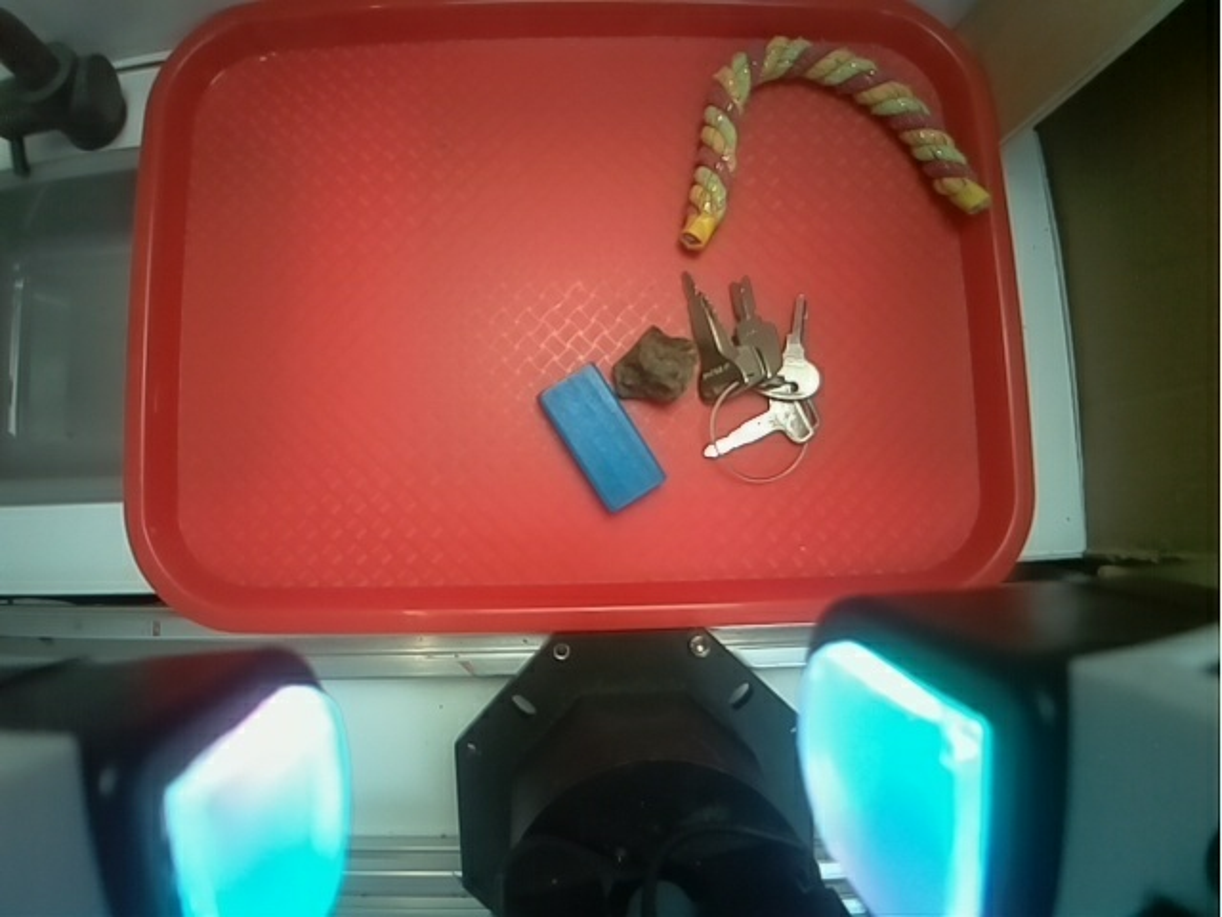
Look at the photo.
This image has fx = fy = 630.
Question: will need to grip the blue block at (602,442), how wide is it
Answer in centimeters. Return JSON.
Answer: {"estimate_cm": 3.0}

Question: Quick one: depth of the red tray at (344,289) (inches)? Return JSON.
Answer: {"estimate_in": 11.4}

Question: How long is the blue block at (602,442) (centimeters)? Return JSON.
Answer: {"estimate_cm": 6.1}

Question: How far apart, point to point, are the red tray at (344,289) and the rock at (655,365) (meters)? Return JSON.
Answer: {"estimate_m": 0.150}

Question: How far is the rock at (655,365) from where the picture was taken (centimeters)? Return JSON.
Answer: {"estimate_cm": 25.7}

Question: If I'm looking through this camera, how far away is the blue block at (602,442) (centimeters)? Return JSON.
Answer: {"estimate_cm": 27.4}

